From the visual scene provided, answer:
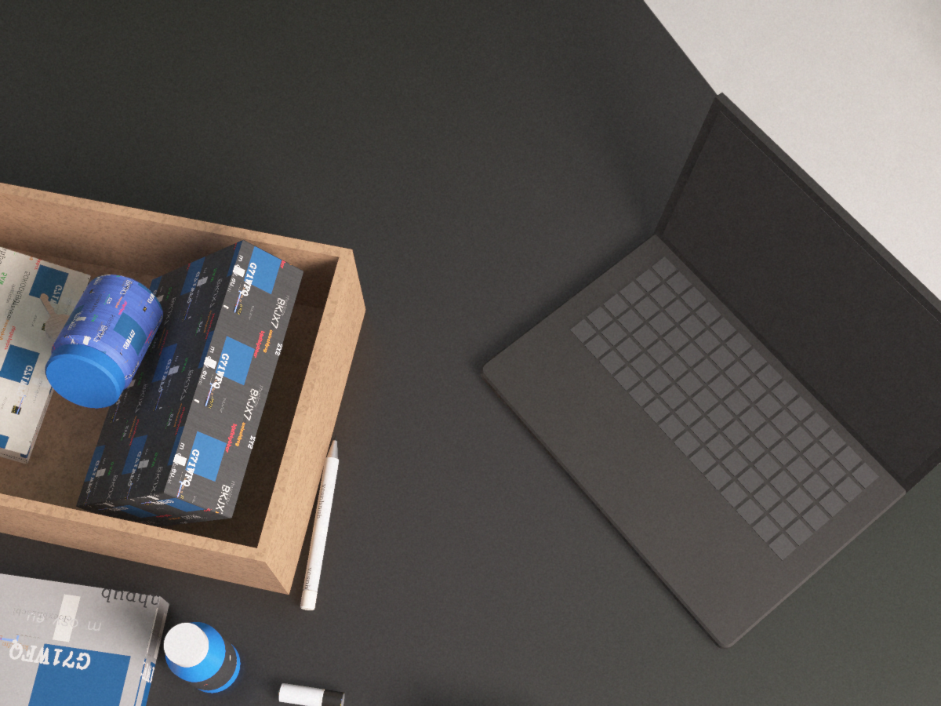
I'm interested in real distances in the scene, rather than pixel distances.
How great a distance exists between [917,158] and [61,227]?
1.51m

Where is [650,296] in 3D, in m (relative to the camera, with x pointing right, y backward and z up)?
(0.158, -1.148, 0.050)

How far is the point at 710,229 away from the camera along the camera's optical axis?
3.611ft

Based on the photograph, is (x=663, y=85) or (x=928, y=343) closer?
(x=928, y=343)

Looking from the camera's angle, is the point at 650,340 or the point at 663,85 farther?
the point at 663,85

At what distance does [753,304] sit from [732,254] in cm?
4.8

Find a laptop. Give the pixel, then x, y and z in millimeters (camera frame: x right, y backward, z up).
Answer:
(737,381), at (228, -1116, -24)

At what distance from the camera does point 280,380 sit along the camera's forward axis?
1.13 m

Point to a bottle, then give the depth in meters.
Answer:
(201, 656), 0.951 meters

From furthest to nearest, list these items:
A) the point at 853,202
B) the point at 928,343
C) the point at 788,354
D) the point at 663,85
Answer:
the point at 853,202
the point at 663,85
the point at 788,354
the point at 928,343

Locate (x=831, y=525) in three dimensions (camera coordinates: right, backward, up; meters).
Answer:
(0.296, -1.069, -0.141)

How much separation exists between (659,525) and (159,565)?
41.2cm

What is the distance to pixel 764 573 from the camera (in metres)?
1.05

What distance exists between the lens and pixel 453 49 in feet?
4.14

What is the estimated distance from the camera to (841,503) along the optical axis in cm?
107.5

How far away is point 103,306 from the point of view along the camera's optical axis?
1.01m

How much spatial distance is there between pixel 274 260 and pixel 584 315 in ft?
0.93

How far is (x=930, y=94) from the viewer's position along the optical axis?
7.179 ft

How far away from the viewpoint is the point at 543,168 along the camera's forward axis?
121.1cm
